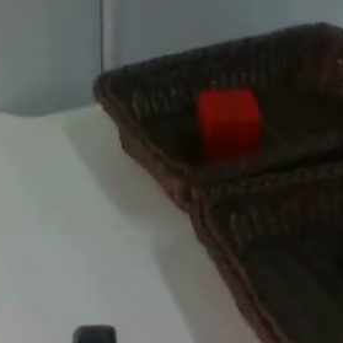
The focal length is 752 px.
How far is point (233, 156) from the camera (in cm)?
69.2
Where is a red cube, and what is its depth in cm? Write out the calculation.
Position in the image: (229, 122)
Endpoints: (198, 127), (261, 124)
Size in pixels = √((261 − 198)² + (127 − 124)²) = 63 px
Real size ≈ 5.5 cm
Distance = focal length × real size ÷ size in pixels = 752 × 5.5 ÷ 63 = 65.7 cm
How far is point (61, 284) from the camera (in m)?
0.609
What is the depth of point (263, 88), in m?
0.801
